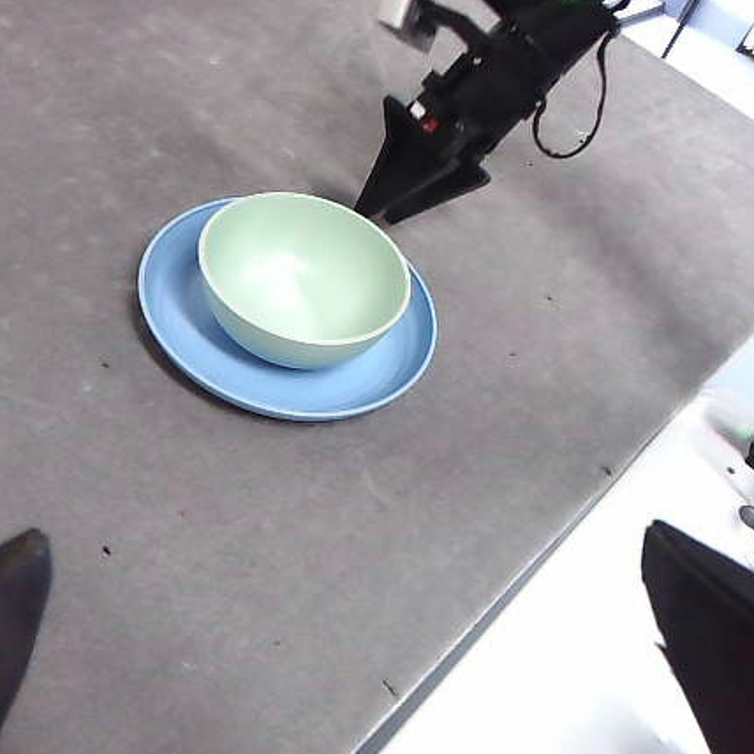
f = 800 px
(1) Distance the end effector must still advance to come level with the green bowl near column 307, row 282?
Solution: About 43.6 cm
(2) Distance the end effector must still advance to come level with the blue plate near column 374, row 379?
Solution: About 37.6 cm
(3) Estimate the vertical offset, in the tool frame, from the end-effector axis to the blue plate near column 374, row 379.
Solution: Down by 12.6 cm
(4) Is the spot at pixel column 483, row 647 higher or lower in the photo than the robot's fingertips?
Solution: Lower
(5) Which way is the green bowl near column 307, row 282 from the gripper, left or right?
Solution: Left
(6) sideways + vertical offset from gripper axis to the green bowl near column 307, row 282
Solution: Left by 3.1 cm, down by 7.7 cm
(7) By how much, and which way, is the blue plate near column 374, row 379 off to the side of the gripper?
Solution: Right by 1.5 cm
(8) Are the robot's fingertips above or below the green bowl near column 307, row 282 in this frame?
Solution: Below
